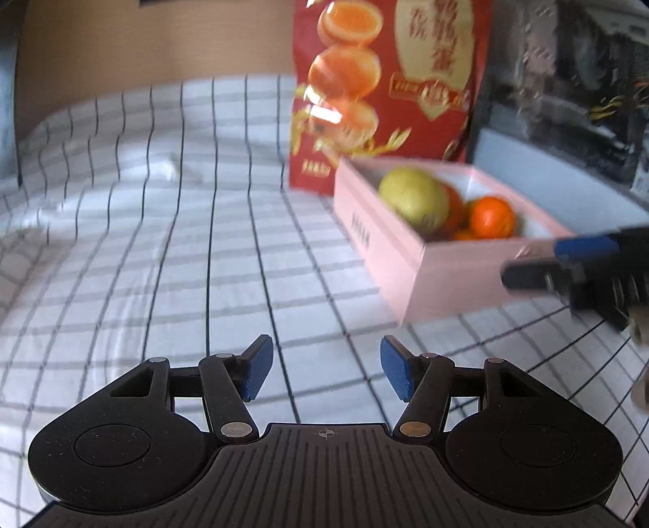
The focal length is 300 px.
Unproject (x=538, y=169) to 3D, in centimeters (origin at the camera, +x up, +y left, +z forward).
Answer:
(12.5, -26.9, 30.0)

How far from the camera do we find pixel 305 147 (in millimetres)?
378

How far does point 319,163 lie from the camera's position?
0.382 meters

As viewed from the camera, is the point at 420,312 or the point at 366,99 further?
the point at 366,99

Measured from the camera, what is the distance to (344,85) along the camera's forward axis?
31.8cm

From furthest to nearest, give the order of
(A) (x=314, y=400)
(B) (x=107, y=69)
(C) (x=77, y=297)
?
1. (B) (x=107, y=69)
2. (C) (x=77, y=297)
3. (A) (x=314, y=400)

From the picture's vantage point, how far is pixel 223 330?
200 millimetres

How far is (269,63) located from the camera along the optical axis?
356 millimetres

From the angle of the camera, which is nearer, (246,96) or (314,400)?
(314,400)

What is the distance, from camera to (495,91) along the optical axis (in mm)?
379

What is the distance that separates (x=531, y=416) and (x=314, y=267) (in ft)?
0.733

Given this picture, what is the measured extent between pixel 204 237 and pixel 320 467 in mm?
289

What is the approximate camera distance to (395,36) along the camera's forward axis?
0.280 metres

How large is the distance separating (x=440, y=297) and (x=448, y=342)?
0.033m

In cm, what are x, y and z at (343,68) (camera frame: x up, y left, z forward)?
(23.9, -2.2, 30.6)

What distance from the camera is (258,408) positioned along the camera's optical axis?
0.155m

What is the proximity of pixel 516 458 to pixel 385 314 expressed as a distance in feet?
0.591
